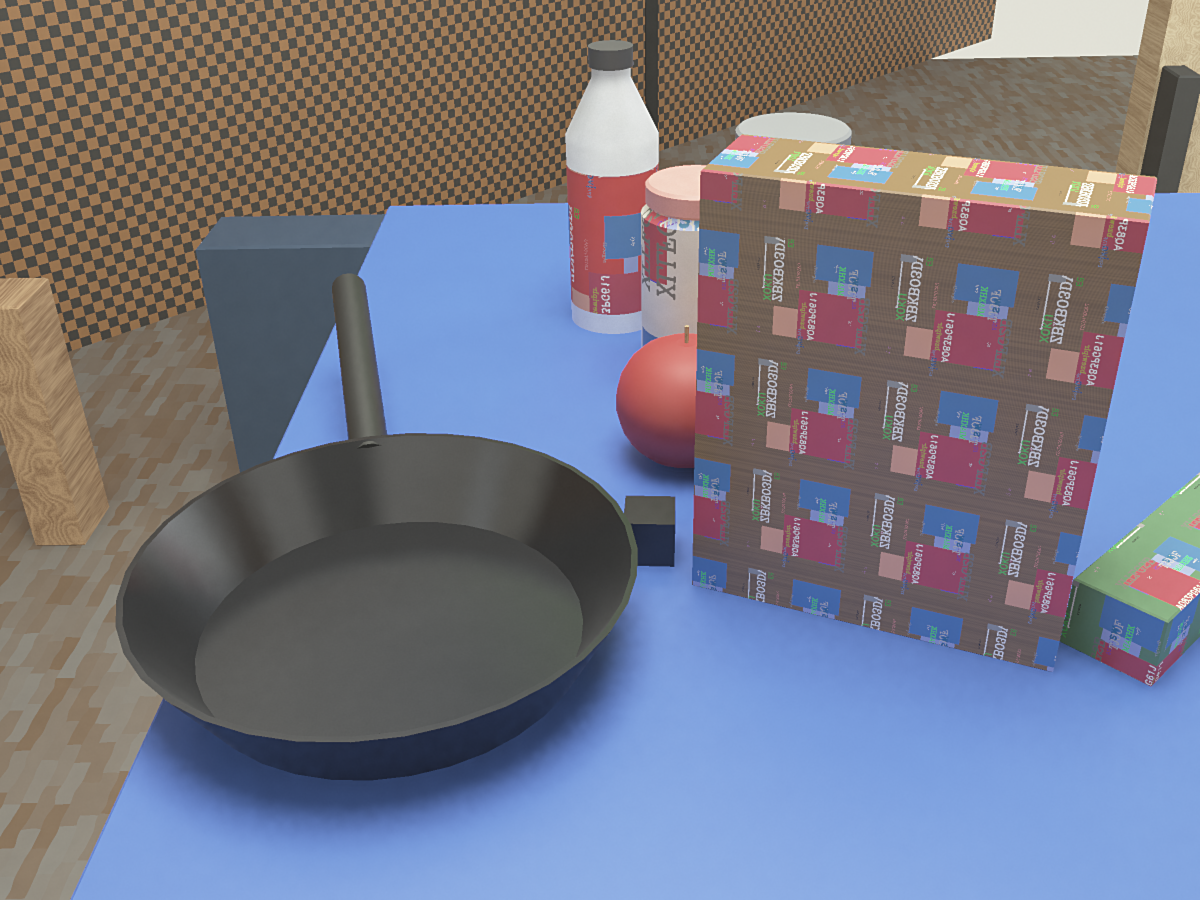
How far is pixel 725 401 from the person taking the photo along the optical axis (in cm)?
57.4

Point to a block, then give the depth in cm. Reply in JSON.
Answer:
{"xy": [653, 528], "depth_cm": 63.9}

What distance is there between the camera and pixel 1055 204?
478mm

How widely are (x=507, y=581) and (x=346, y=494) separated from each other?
0.11m

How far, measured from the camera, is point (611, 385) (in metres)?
0.83

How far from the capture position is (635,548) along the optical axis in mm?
588

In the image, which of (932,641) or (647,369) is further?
(647,369)

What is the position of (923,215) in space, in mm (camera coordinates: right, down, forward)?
(129, -93, 495)

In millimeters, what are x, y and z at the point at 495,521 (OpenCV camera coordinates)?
(-57, 39, 675)

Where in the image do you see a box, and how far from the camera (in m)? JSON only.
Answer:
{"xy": [907, 384], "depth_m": 0.533}

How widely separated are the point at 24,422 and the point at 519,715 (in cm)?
178.1

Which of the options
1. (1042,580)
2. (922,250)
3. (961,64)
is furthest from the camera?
(961,64)

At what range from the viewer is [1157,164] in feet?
8.65

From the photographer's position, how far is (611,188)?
839mm

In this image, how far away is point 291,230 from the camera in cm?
204.1

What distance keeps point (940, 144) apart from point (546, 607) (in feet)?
12.32

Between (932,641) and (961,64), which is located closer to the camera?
(932,641)

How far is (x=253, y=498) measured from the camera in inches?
25.77
